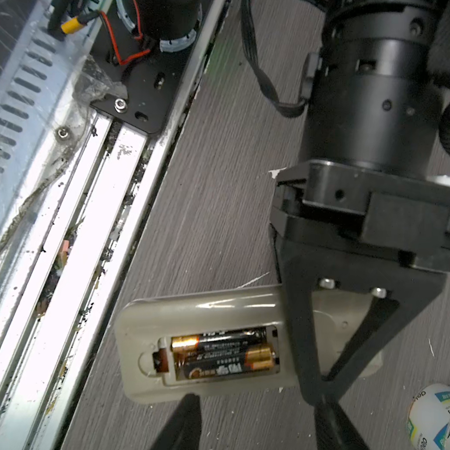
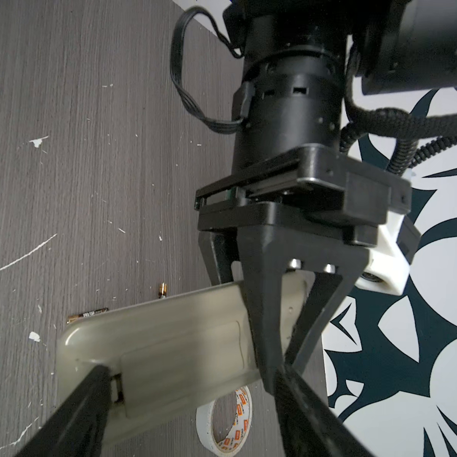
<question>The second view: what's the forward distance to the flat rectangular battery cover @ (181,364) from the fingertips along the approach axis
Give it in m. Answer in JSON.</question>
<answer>{"result_m": 0.012}</answer>
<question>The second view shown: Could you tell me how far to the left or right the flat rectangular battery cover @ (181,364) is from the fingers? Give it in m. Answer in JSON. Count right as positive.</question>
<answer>{"right_m": -0.004}</answer>
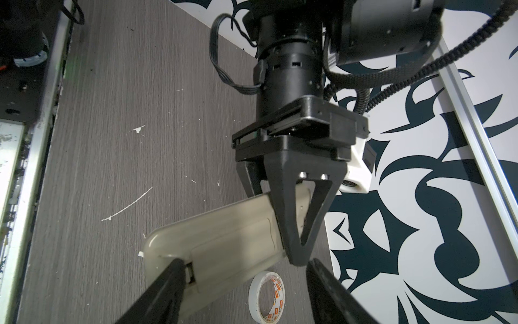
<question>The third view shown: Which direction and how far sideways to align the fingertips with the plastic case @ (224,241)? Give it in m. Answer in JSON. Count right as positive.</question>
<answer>{"right_m": -0.013}</answer>
